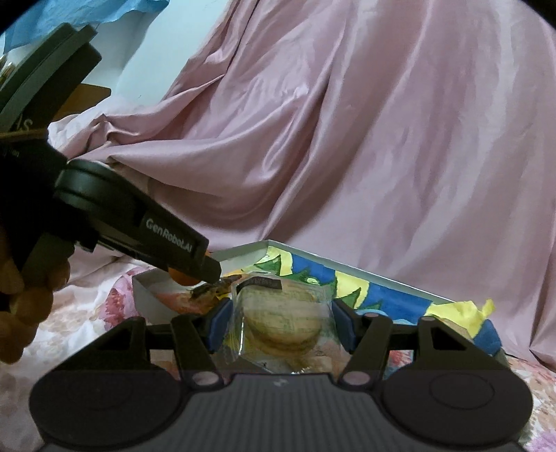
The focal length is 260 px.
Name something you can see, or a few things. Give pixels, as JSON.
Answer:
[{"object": "orange", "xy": [180, 278]}, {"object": "clear-wrapped round cake", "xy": [281, 322]}]

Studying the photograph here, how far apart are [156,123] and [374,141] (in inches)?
16.86

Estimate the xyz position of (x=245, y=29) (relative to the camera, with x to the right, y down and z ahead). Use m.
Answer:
(-0.074, -0.436, 0.392)

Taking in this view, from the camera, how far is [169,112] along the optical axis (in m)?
0.419

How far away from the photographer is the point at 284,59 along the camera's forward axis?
42.4 cm

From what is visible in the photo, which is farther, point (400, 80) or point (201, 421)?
point (400, 80)

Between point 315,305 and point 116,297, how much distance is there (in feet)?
0.876

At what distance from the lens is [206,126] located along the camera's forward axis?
456 millimetres

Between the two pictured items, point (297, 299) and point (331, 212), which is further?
point (331, 212)

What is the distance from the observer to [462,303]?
0.924ft

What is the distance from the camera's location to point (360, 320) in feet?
0.314

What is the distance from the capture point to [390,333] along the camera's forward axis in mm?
79

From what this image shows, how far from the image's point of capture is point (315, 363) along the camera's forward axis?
0.112 m

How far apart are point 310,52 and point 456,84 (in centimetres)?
29.1

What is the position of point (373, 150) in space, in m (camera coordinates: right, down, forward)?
(0.178, -0.175, 0.455)

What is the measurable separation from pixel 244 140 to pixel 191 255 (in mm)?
268

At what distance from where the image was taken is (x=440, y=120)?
1.193 ft

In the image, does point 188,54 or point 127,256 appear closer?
point 127,256
